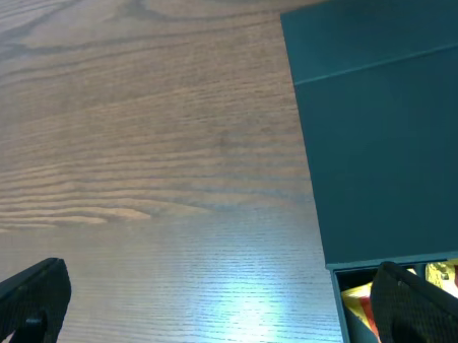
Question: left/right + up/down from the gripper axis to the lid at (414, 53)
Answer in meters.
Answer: Right: 0.181 meters and up: 0.029 meters

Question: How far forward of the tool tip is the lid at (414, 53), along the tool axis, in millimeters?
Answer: 243 millimeters

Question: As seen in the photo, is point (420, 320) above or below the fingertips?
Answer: Below

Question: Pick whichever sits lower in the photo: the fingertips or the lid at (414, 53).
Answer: The fingertips

